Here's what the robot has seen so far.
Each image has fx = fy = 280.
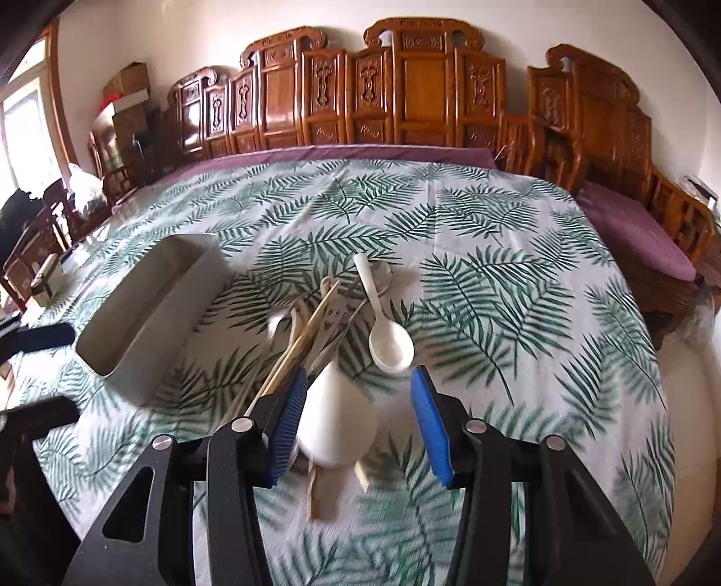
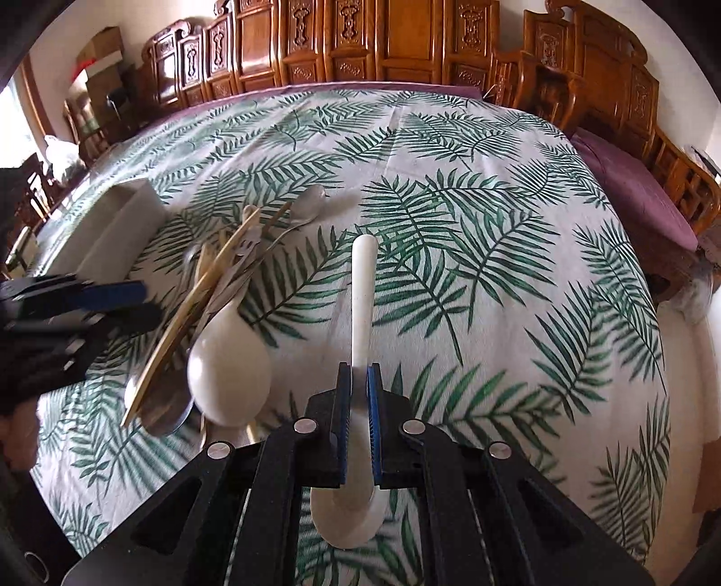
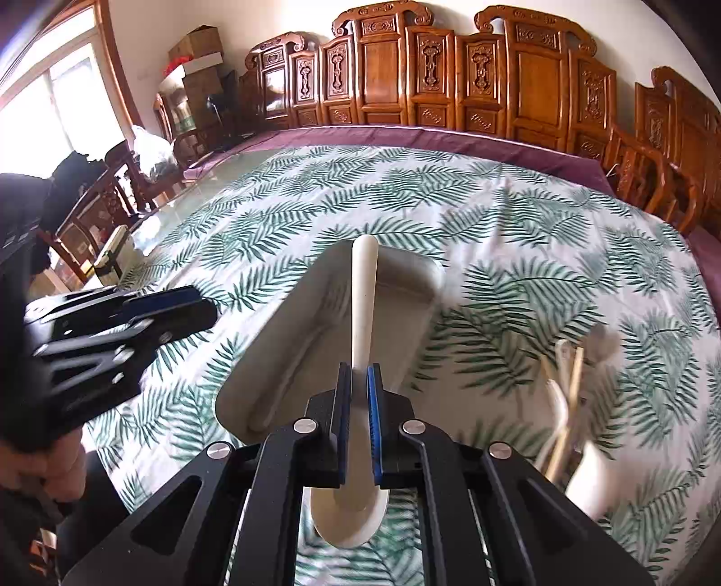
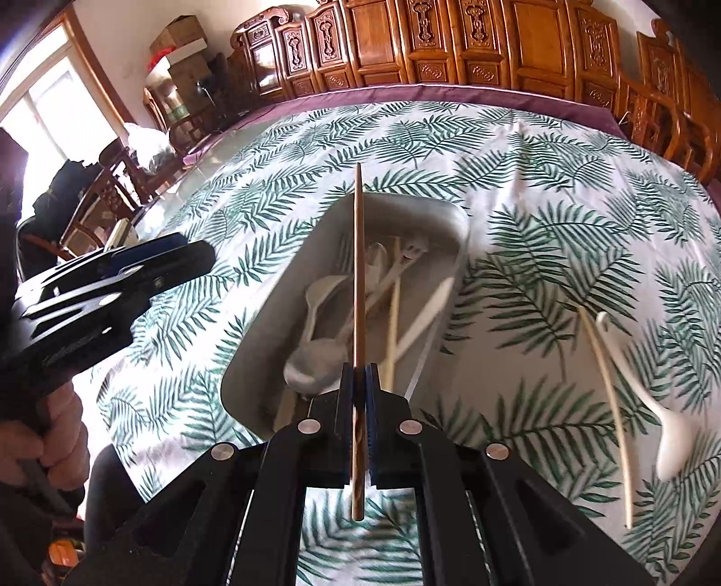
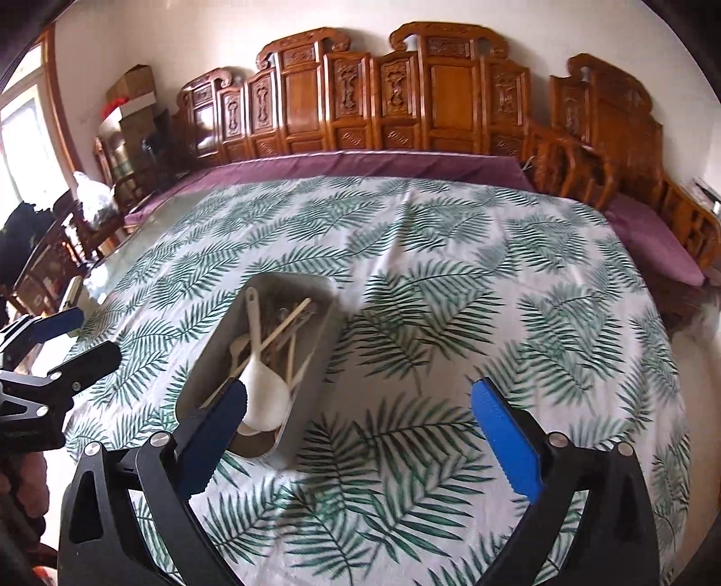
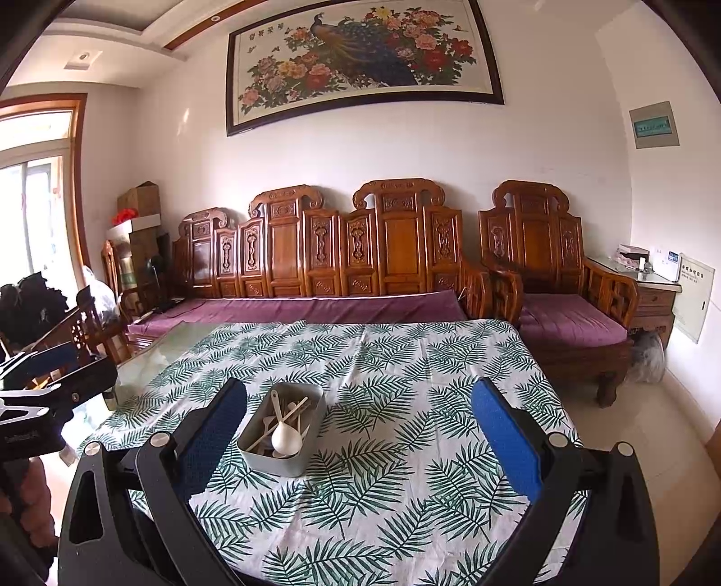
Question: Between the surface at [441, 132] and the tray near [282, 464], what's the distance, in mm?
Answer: 1679

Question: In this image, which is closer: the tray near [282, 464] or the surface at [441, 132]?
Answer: tray near [282, 464]

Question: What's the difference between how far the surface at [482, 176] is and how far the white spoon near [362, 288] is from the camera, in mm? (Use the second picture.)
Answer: 109

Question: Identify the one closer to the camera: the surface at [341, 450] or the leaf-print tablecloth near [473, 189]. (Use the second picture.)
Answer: surface at [341, 450]

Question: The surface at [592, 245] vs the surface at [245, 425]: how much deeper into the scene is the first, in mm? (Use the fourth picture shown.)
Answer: 40

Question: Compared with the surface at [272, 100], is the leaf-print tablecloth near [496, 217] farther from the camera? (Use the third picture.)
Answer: No

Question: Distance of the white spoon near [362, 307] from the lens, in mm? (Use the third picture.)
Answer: 135

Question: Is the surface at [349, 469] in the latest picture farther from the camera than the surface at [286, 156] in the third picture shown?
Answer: No

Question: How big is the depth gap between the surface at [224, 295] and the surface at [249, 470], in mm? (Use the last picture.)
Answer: 1379

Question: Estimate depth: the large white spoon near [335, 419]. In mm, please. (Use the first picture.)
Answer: 165

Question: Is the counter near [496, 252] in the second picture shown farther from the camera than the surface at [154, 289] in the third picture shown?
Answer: No

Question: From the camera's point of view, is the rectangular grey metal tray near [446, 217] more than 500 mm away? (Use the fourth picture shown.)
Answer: No

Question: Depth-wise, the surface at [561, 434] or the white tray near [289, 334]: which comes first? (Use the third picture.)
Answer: surface at [561, 434]

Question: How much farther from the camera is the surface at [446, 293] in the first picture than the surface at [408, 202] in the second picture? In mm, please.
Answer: 42

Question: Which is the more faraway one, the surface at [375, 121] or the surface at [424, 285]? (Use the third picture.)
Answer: surface at [375, 121]

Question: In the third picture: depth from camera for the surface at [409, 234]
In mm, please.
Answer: 354

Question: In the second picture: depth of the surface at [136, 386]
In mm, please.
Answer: 134

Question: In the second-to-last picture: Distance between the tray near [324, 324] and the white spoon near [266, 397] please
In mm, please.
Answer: 89

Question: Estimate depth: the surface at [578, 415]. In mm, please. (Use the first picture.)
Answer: 161

